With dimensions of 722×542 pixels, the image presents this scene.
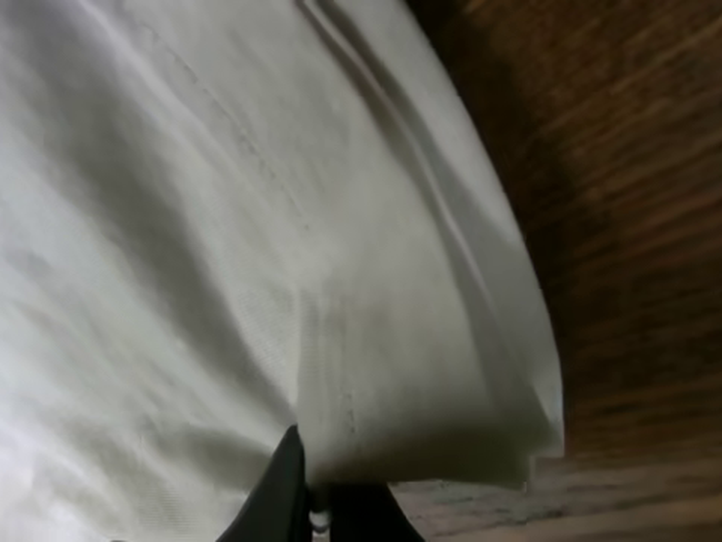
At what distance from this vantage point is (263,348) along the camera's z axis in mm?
92

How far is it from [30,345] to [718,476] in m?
0.153

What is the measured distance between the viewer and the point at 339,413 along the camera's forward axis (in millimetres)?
89

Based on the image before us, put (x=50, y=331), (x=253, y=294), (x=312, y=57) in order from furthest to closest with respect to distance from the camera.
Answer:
(x=50, y=331), (x=253, y=294), (x=312, y=57)

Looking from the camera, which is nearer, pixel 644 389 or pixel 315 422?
pixel 644 389

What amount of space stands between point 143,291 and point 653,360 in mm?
90

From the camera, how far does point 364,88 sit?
6.3cm

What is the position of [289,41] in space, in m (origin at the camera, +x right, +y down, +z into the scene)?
(-0.010, -0.031, 0.064)

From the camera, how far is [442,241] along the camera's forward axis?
68 mm

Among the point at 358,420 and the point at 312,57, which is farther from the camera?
the point at 358,420

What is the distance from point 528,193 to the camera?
0.062 m

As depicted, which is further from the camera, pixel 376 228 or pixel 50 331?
pixel 50 331

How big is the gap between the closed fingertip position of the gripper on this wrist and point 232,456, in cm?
3.0

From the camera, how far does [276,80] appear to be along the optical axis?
6.8 centimetres

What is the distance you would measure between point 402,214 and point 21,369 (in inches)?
5.19

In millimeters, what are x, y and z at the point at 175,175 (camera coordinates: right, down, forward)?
(-33, -17, 84)

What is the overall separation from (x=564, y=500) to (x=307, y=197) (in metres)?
0.063

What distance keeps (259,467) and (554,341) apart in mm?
72

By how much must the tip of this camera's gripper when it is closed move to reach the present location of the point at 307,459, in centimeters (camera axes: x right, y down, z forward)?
(-0.2, -0.5, -1.8)

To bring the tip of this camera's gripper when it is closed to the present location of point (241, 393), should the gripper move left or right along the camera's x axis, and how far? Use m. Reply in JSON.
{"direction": "left", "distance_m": 0.018}

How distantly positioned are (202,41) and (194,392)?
0.237ft

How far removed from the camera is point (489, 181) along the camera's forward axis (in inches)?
2.46

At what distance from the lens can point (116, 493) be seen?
0.143 metres

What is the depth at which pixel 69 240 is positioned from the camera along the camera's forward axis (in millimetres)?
102

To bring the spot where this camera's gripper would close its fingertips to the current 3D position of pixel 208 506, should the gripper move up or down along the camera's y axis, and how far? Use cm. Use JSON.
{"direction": "down", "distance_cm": 2.7}

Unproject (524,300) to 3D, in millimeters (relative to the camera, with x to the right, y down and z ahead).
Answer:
(22, 4, 67)

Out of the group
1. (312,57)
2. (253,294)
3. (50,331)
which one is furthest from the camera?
(50,331)
